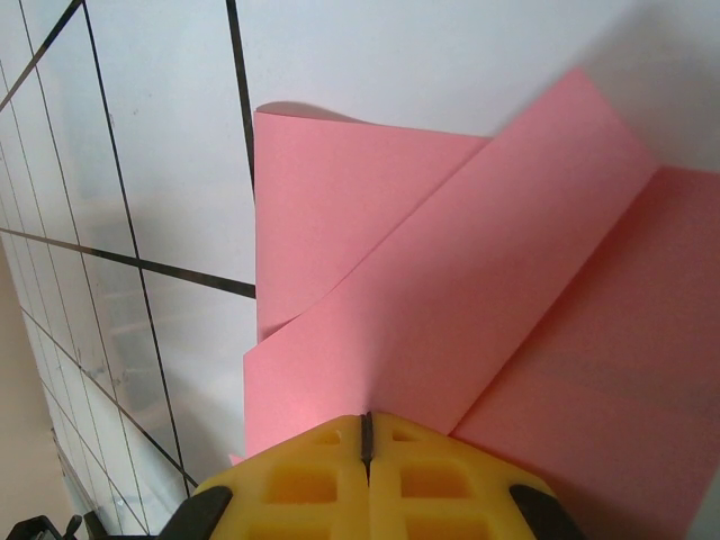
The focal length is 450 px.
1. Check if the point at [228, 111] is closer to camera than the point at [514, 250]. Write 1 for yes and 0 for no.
0
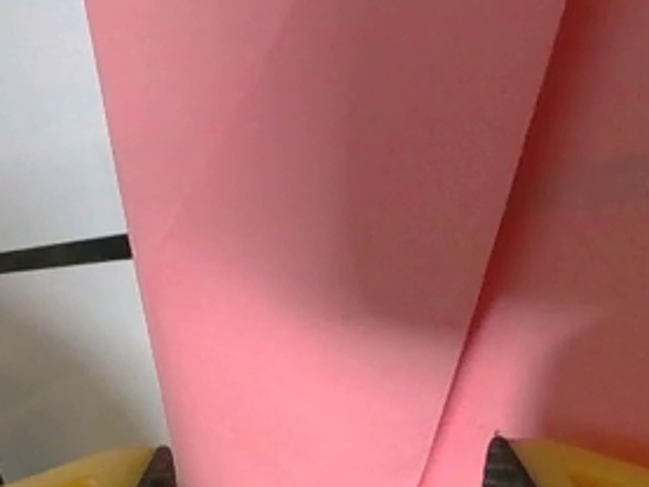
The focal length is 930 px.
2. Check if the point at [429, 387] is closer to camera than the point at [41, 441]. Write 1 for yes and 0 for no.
1
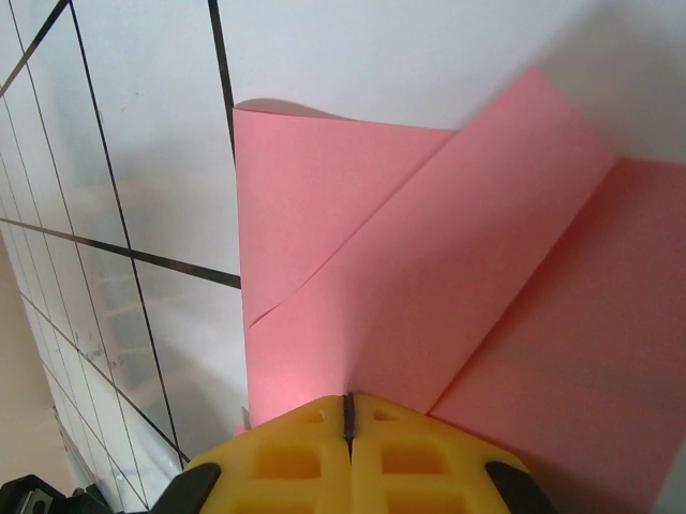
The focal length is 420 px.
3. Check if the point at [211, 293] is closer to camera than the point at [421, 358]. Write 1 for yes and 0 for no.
0
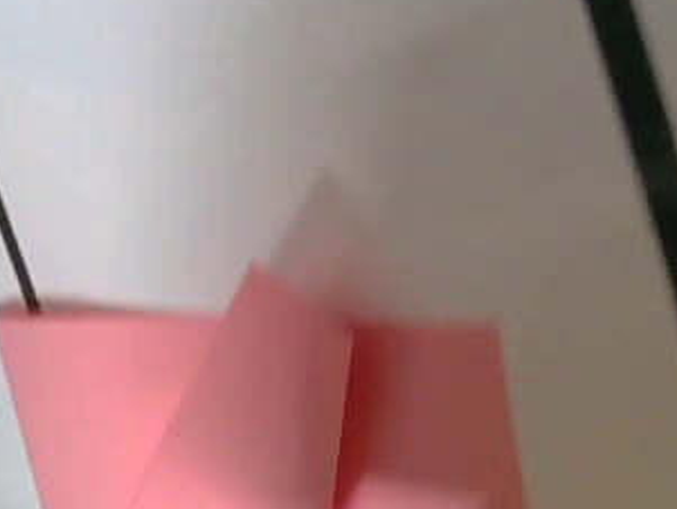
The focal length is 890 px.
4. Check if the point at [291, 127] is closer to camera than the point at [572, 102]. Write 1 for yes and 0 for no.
0
